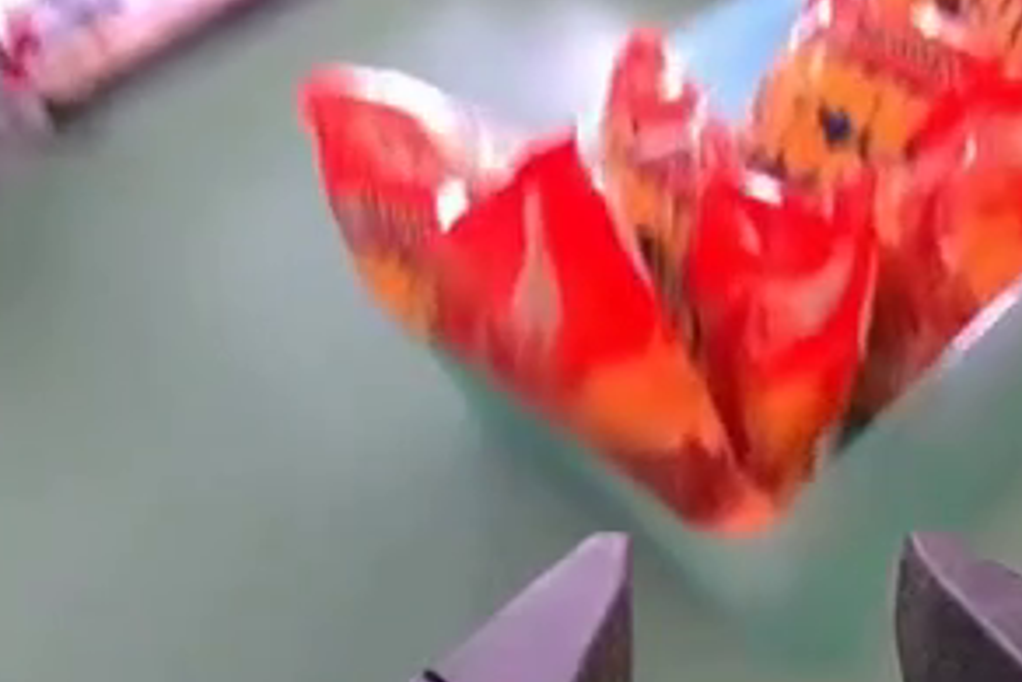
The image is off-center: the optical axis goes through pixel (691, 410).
1. Give the red-orange packet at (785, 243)'s coordinates in the camera frame, in cm, with axes x right, y down, z forward.
(2.6, -4.2, 29.7)
